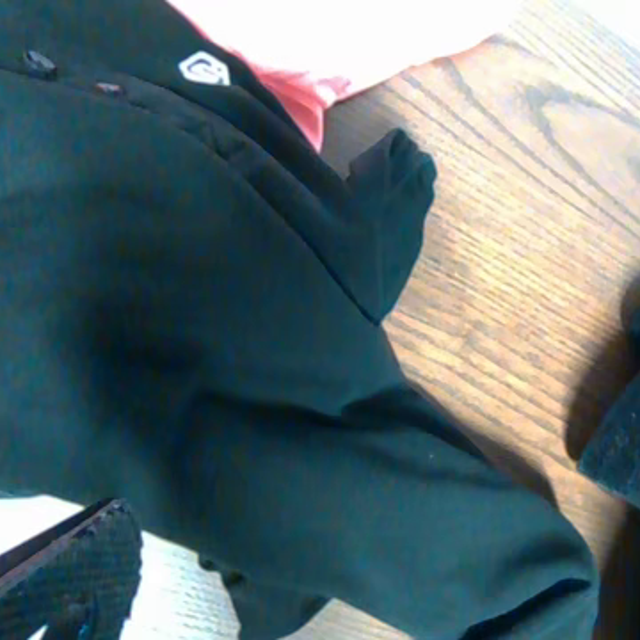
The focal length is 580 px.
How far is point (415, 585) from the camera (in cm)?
27.4
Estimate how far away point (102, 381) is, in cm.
20.2
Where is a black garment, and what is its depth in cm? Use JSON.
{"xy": [120, 274], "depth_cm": 20.5}
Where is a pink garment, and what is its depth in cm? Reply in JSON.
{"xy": [324, 47], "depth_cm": 33.0}
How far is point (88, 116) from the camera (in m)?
0.203
